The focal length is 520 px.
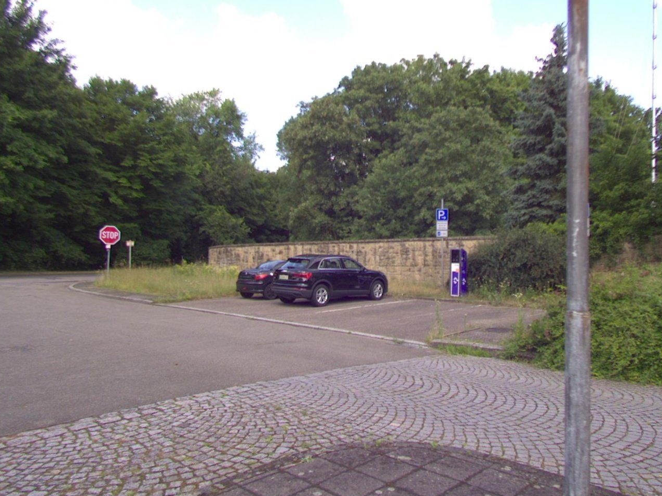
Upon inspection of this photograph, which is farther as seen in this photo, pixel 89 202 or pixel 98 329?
pixel 89 202

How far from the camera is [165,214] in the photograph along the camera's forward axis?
49315mm

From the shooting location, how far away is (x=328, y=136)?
43.6 metres

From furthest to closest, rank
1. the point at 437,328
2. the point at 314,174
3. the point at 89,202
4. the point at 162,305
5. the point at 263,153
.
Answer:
1. the point at 263,153
2. the point at 314,174
3. the point at 89,202
4. the point at 162,305
5. the point at 437,328

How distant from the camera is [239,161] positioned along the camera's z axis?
228ft

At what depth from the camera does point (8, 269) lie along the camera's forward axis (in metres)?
40.3

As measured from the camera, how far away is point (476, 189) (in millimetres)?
32726

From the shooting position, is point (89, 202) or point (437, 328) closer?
point (437, 328)

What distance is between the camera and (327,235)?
45442mm

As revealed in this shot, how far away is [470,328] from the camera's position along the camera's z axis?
38.4ft

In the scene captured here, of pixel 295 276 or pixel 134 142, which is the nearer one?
pixel 295 276

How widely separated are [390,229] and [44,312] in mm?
24473

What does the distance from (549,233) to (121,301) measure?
51.3 ft

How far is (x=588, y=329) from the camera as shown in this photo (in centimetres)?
759

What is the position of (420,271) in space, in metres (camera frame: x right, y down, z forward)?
(3.93, 1.01, 22.41)

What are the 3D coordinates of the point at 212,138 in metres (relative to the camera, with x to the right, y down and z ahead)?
(-14.50, -13.15, 65.02)

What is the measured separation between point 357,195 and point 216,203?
2746 cm

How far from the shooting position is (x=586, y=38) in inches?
71.9

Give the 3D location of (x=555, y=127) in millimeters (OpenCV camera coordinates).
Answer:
(8903, -4634, 19909)

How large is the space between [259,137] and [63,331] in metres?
58.1

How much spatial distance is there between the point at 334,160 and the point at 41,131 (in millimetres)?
24001

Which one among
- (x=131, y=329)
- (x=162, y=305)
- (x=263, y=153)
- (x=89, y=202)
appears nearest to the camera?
(x=131, y=329)

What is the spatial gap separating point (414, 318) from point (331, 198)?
112ft
